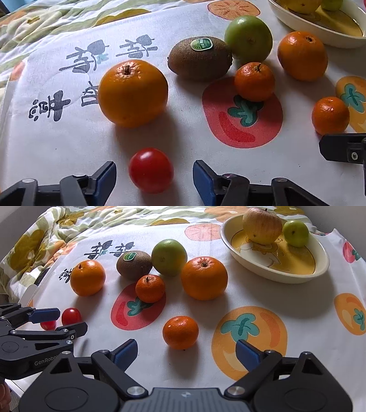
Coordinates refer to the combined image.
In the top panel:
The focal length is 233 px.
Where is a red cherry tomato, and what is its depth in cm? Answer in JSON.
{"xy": [151, 170], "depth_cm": 14.5}
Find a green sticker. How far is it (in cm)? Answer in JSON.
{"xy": [201, 45], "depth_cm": 21.4}
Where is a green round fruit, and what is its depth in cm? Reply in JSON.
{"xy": [248, 39], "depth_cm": 21.3}
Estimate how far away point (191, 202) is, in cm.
16.0
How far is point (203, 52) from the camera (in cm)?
21.1
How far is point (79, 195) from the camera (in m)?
0.086
